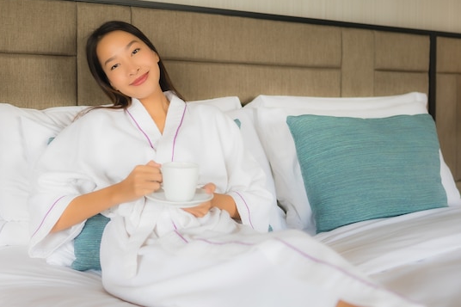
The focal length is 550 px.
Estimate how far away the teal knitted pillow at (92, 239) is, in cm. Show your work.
Edge pixels: (95, 215), (85, 271)
Actual size ≈ 15.9 cm
Size in the image = √((95 − 85)² + (271 − 215)²) = 57 px
Depth = focal length × actual size / size in the image = 550 × 15.9 / 57 = 153.4 cm
